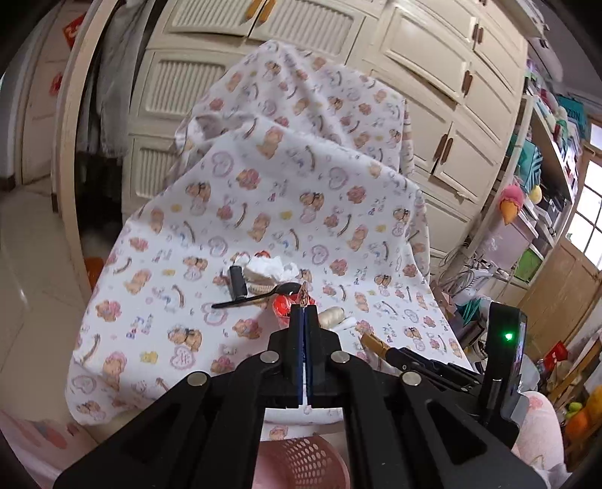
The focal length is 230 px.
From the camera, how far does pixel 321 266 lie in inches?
15.52

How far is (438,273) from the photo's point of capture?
0.939 m

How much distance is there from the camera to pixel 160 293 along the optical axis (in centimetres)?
24.1

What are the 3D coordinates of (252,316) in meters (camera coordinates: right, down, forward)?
(-0.057, 0.079, 0.268)

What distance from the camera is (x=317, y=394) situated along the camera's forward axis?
6.5cm

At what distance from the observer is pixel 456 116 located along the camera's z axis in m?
0.565

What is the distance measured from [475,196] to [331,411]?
3.215ft

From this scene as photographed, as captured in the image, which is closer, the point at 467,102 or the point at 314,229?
the point at 314,229

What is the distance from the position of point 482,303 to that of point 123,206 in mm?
1583

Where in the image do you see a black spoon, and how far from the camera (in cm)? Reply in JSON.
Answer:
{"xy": [256, 297], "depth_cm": 29.2}

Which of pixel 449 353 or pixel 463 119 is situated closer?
pixel 449 353

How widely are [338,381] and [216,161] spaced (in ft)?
0.963

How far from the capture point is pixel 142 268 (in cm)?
26.0

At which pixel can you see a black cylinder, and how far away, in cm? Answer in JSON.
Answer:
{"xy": [238, 282], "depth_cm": 28.3}

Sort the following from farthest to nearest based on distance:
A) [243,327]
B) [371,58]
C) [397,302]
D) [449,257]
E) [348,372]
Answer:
[449,257] → [371,58] → [397,302] → [243,327] → [348,372]

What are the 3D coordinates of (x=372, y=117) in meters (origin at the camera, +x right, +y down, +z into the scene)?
(0.172, -0.315, 0.461)

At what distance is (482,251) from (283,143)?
3.318 feet

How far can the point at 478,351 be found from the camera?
3.227ft

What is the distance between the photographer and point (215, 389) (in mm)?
65
